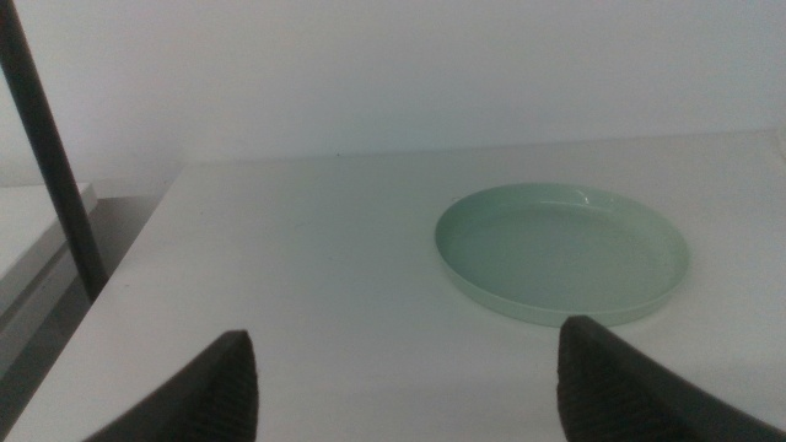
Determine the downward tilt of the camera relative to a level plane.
29 deg
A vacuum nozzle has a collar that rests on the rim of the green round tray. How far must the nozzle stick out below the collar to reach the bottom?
1.5 centimeters
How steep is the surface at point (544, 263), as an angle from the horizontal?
0 deg
